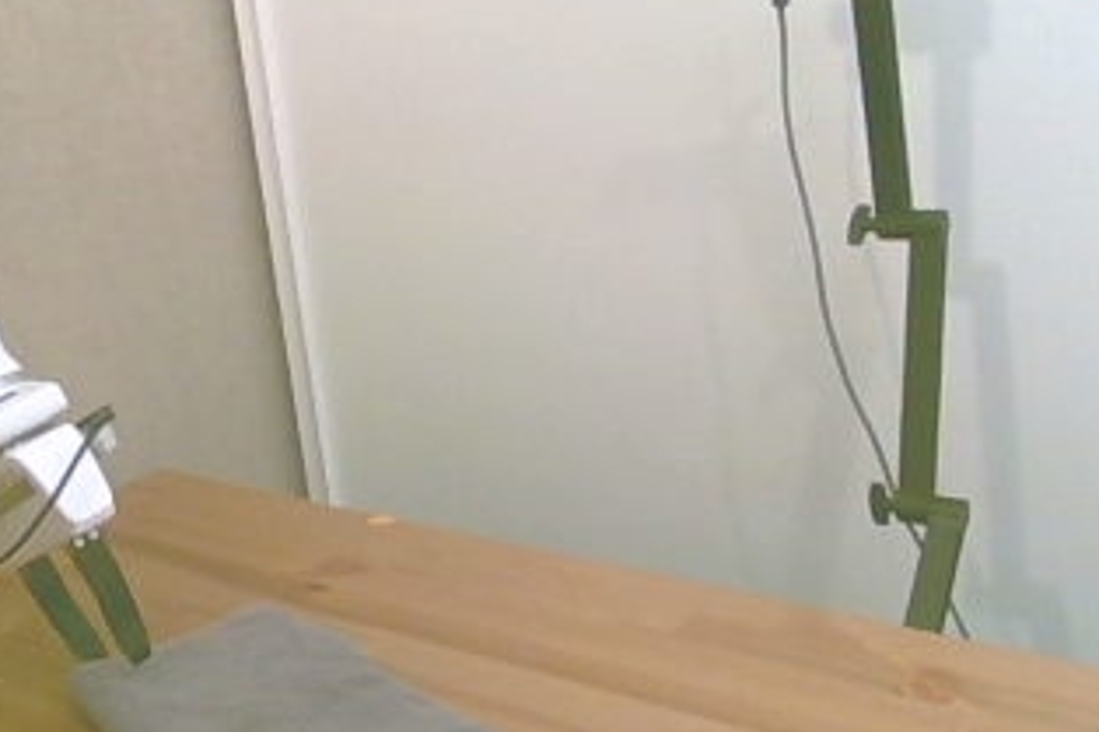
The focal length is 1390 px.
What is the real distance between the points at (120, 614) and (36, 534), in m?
0.083
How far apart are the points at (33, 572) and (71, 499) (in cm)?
14.3
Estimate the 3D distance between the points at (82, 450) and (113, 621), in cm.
12.4
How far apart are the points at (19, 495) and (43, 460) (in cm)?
6.9
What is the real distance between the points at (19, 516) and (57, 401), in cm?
9.9
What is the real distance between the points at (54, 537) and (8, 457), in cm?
6.7
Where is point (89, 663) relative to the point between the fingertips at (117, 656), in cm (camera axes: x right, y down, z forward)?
-2.6, 1.2, 2.8
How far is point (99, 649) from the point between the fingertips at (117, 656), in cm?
4.0
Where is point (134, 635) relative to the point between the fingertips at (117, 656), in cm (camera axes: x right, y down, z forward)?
1.9, -2.4, -4.0
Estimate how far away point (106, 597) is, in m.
0.966
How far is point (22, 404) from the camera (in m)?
0.948
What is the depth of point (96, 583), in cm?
96.3
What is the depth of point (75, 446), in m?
0.945
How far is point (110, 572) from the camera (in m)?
0.970
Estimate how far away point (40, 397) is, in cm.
95.5
